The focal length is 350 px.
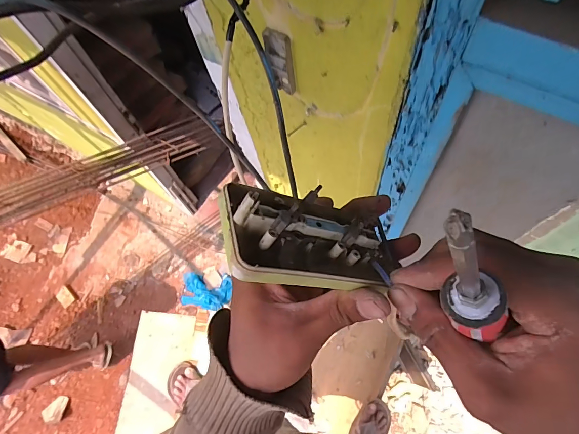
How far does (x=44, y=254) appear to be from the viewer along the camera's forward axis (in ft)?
8.094

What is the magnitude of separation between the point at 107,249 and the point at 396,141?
7.501ft

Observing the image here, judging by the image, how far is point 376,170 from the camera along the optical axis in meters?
0.752

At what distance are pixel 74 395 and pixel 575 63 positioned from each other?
8.410 ft

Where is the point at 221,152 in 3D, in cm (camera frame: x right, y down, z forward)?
(-47.0, -45.8, 254.3)

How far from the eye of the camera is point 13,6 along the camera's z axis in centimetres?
28.0

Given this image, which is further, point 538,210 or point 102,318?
point 102,318

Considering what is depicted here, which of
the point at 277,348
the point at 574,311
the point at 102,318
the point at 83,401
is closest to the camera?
the point at 574,311

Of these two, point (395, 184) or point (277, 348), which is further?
point (395, 184)

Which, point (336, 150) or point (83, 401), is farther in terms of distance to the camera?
point (83, 401)

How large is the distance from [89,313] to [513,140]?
247.2 centimetres

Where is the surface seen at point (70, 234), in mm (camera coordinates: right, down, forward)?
(-1465, 116, 2491)

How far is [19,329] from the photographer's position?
2280mm

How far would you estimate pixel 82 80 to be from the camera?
1342 millimetres

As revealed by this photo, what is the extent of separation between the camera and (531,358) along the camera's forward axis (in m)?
0.152

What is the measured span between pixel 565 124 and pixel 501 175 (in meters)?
0.143

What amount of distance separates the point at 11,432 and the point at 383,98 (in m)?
2.662

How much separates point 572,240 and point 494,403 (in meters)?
0.624

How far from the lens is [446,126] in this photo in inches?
21.23

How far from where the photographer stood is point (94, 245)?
2462mm

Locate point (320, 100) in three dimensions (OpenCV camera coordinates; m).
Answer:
(0.059, -0.217, 0.653)

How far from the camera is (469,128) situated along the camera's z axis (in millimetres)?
548

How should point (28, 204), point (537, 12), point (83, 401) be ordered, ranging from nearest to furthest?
point (537, 12) → point (28, 204) → point (83, 401)
